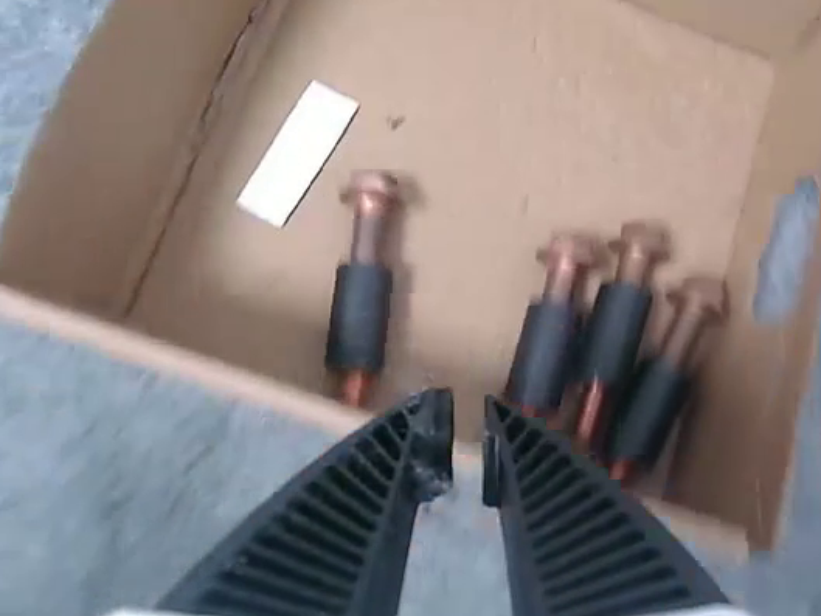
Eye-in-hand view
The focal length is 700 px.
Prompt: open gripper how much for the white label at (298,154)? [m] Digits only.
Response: 0.019

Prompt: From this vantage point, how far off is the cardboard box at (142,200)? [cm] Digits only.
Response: 21.3

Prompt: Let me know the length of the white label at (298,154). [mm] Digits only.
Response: 51

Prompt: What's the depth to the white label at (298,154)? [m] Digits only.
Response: 0.240

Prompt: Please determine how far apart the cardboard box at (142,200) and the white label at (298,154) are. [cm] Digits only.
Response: 5.2

